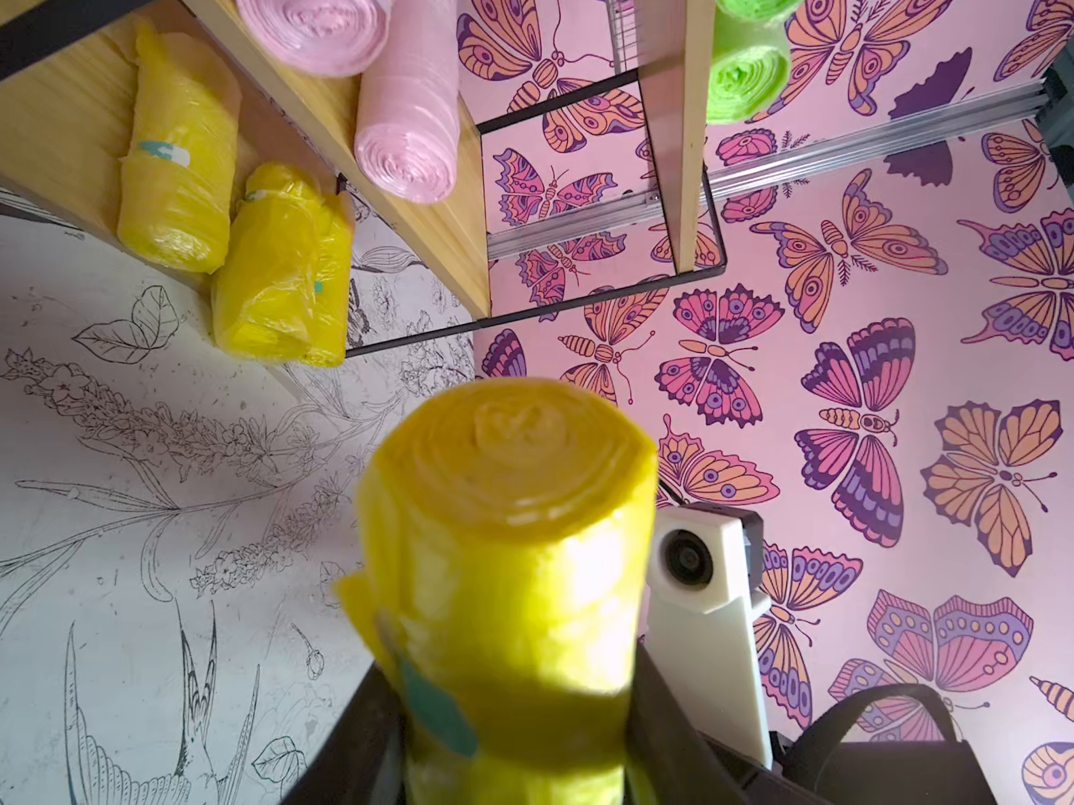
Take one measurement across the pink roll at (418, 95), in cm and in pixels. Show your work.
Real span ≈ 4.9 cm
Edges: (360, 92), (457, 98)
Apparent span = √((457 − 360)² + (98 − 92)²) = 97 px
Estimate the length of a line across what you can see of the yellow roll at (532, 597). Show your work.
Real span ≈ 4.2 cm
Edges: (350, 577), (638, 610)
Apparent span = √((638 − 350)² + (610 − 577)²) = 290 px
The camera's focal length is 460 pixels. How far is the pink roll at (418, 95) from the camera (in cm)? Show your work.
Depth = focal length × real span / apparent span = 460 × 4.9 / 97 = 23.2 cm
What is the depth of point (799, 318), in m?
0.749
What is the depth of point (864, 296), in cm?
72.7
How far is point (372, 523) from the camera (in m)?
0.062
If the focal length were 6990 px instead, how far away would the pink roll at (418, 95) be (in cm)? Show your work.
Depth = focal length × real span / apparent span = 6990 × 4.9 / 97 = 353.1 cm
